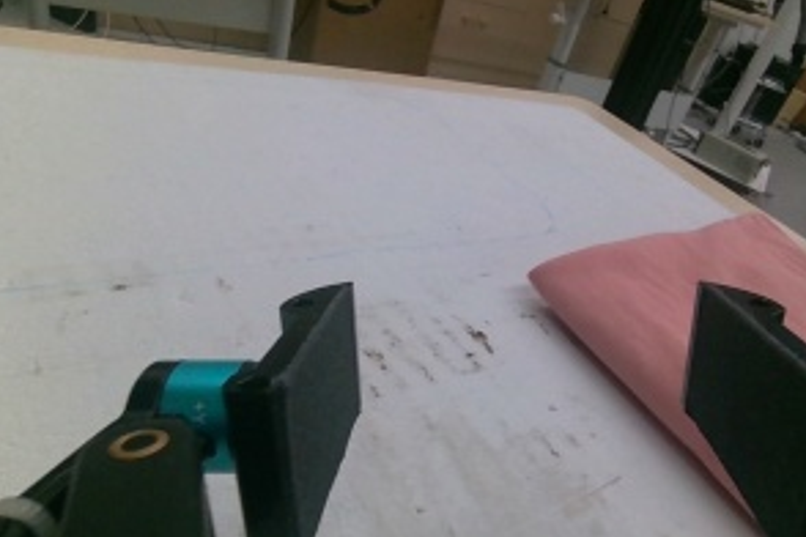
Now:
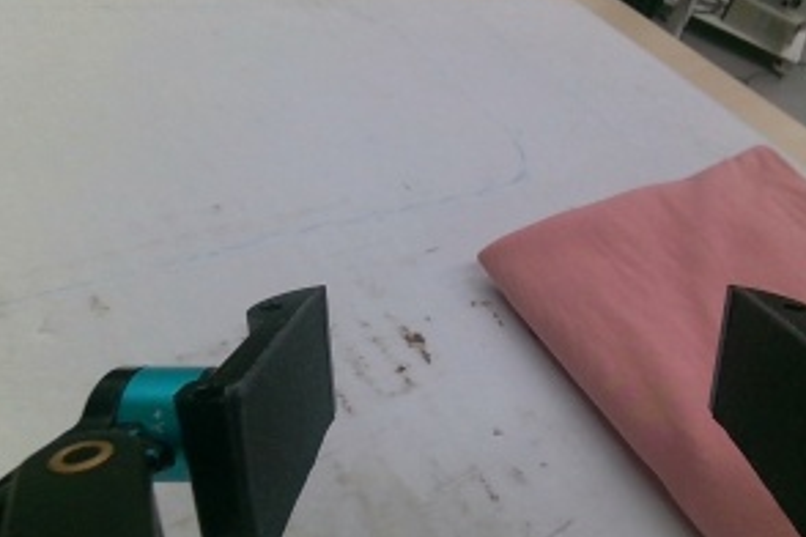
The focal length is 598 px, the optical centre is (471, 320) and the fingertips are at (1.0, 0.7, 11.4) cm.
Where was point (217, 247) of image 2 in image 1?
[313, 255]
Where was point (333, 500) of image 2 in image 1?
[425, 440]
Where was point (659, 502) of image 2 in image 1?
[691, 472]
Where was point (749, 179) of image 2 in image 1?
[748, 234]
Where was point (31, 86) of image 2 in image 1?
[154, 129]
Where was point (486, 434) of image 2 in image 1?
[543, 408]
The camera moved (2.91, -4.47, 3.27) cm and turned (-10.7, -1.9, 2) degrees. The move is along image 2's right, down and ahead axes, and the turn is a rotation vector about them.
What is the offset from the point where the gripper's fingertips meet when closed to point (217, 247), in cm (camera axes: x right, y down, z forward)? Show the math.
Same point in image 1: (313, 255)
Lens distortion: small
Without the rotation = (313, 255) rotated by (10.7, 1.9, -2) degrees = (324, 145)
Parallax in x = 324 - 217 = 107 px
Pixels from centre = 324 - 471 = -147 px
Depth = (focal length · move right - pixels from centre · move ahead) / parallax = (598 · 2.91 - (-147) · 3.27) / 107 = (1740.18 - (-480.69)) / 107 = 2220.87 / 107 = 20.8 cm
Right of the camera = (x - centre x) · depth / focal length = (217 - 471) · 20.8 / 598 = -8.8 cm
Down from the camera = (y - centre y) · depth / focal length = (247 - 320) · 20.8 / 598 = -2.5 cm
Offset = (right, down, depth) - fingertips = (-8.8, -2.5, 20.8) - (1.0, 0.7, 11.4) = (-9.8, -3.2, 9.4) cm
If I closed now, would that point be between the fingertips? no
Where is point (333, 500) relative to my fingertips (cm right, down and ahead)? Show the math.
Same point in image 1: (425, 440)
Lens distortion: small
Without the rotation = (425, 440) rotated by (10.7, 1.9, -2) degrees = (448, 328)
Parallax in y = 328 - 500 = -172 px
Pixels from centre = 328 - 320 = 8 px
Depth = (focal length · move down - pixels from centre · move ahead) / parallax = (598 · (-4.47) - 8 · 3.27) / (-172) = (-2673.06 - 26.16) / (-172) = -2699.22 / (-172) = 15.7 cm
Right of the camera = (x - centre x) · depth / focal length = (333 - 471) · 15.7 / 598 = -3.6 cm
Down from the camera = (y - centre y) · depth / focal length = (500 - 320) · 15.7 / 598 = 4.7 cm
Offset = (right, down, depth) - fingertips = (-3.6, 4.7, 15.7) - (1.0, 0.7, 11.4) = (-4.6, 4.0, 4.3) cm
If I closed now, would that point be between the fingertips? no
